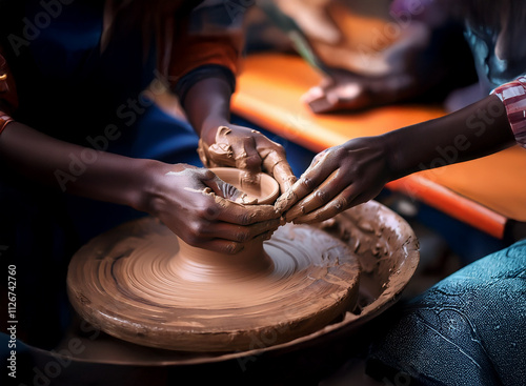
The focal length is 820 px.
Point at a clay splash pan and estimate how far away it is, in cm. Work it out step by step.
Location: (372, 289)
Opposite edges: (79, 356), (417, 255)
Size in the image = sqrt((417 - 79)**2 + (356 - 255)**2) = 353 px
Actual size ~ 41.0 cm
Distance = focal length * actual size / size in the image = 820 * 41.0 / 353 = 95.2 cm
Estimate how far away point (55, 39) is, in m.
0.952
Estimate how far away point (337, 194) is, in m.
0.870
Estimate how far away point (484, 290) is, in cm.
92.0
